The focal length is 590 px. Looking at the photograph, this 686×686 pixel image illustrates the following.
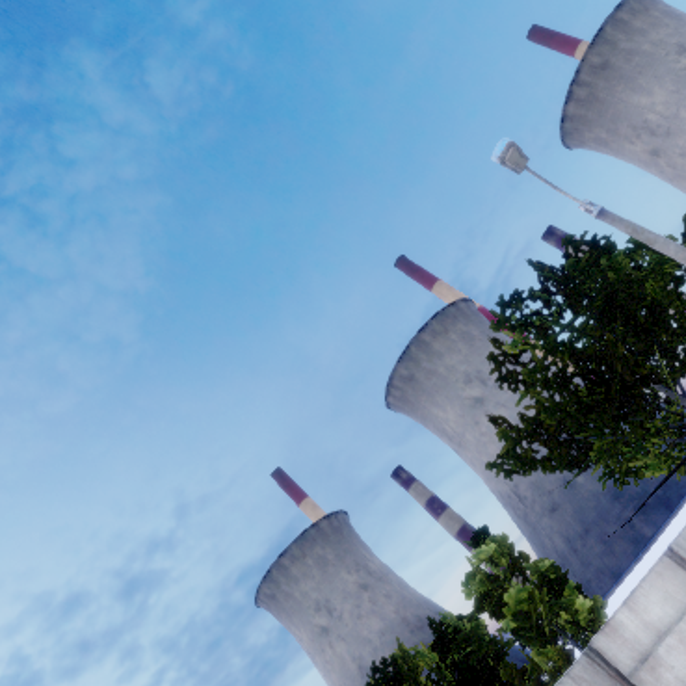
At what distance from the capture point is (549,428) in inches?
702

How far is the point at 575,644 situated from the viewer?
19010 mm

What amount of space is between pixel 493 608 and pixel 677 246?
1356 cm

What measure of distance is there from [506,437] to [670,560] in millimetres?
6235

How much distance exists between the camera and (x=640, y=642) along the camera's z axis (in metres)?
13.1

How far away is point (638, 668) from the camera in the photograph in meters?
13.1

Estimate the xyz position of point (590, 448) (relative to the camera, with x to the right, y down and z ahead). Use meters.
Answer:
(7.96, 3.33, 19.13)

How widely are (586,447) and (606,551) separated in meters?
67.0

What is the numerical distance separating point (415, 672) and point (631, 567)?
63.8 meters

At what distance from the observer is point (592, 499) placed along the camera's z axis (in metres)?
79.5

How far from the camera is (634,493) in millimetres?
76235

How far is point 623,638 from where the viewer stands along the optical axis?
1331cm

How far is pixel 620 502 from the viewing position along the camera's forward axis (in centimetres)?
7687

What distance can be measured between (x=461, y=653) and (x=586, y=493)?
66.4m

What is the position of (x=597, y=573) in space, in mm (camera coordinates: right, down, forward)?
(32883, 29303, 77411)

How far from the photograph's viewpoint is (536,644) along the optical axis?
18.6 metres

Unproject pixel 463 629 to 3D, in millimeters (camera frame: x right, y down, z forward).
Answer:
(4394, 10170, 21720)

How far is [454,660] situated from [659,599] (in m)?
9.45
